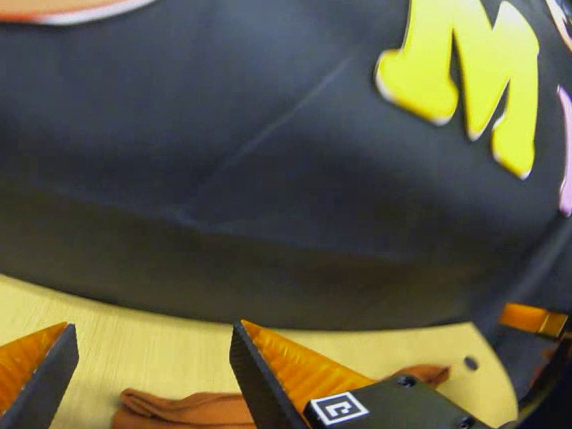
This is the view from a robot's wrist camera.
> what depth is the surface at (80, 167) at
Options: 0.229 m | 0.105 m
0.229 m
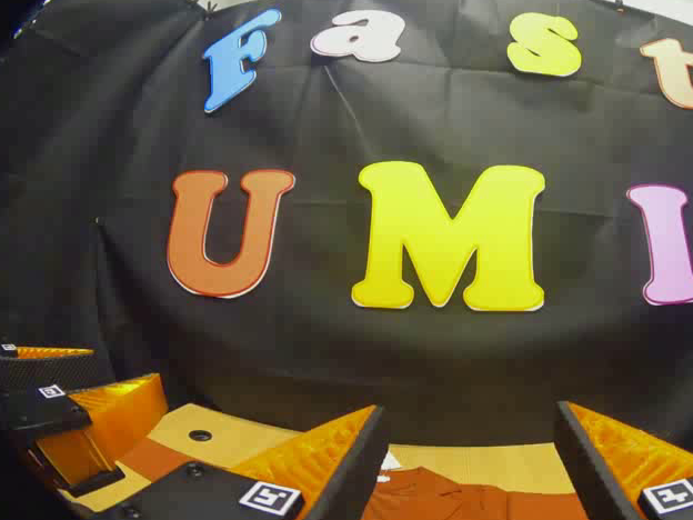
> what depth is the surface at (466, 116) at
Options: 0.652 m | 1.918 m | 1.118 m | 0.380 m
0.652 m
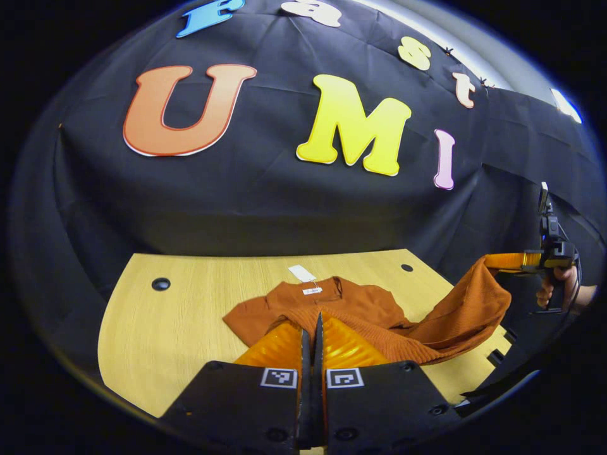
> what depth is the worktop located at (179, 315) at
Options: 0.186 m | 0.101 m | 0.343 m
0.343 m
